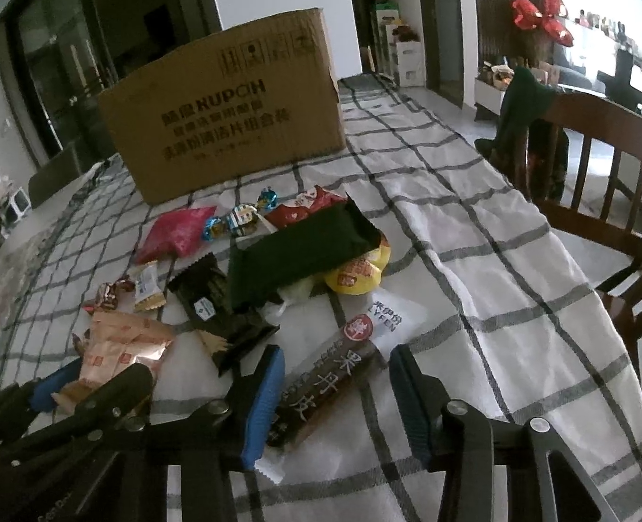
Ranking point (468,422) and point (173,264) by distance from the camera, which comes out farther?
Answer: point (173,264)
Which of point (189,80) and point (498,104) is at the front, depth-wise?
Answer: point (189,80)
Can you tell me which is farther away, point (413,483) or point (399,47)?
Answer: point (399,47)
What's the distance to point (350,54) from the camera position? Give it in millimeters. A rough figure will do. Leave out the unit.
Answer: 1125
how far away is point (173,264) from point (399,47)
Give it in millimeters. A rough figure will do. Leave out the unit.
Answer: 3566
